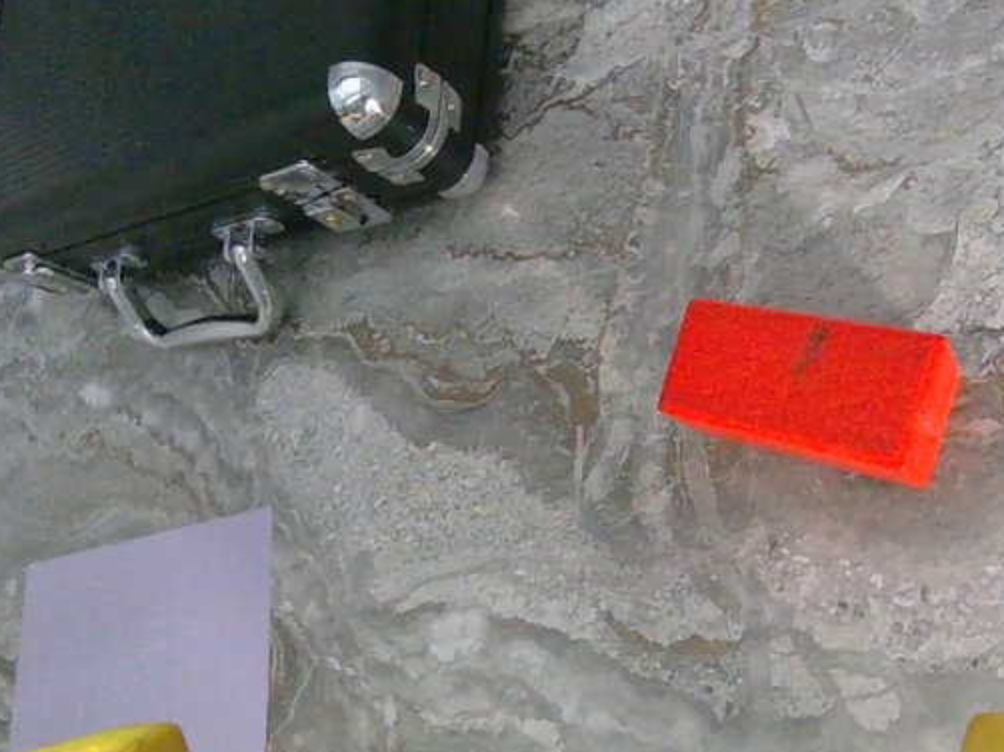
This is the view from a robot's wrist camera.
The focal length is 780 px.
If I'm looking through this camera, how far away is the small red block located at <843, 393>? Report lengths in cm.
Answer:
16.7 centimetres.
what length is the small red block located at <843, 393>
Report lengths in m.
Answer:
0.064 metres.
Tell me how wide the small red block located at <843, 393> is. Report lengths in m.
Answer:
0.030 metres.
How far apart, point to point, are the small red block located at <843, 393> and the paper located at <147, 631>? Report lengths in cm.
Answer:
31.1 centimetres.
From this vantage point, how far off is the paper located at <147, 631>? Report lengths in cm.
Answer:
33.9 centimetres.
